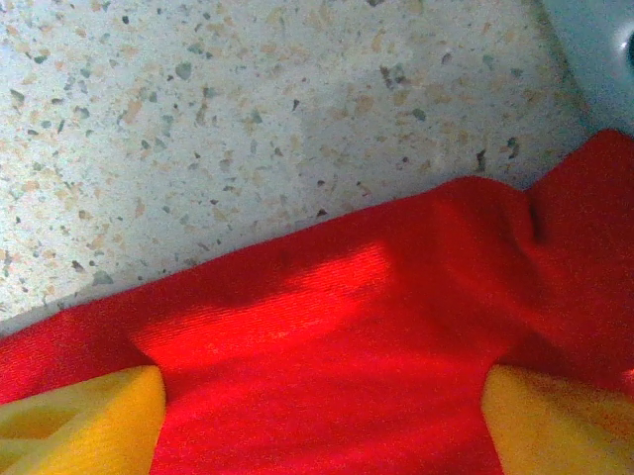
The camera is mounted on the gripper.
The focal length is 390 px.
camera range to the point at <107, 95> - 0.086 m.
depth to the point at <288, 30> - 0.079 m.
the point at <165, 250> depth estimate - 0.094 m.
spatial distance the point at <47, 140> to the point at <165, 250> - 0.038 m.
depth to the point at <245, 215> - 0.090 m.
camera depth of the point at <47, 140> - 0.090 m.
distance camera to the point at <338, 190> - 0.086 m.
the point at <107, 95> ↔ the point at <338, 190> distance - 0.056 m.
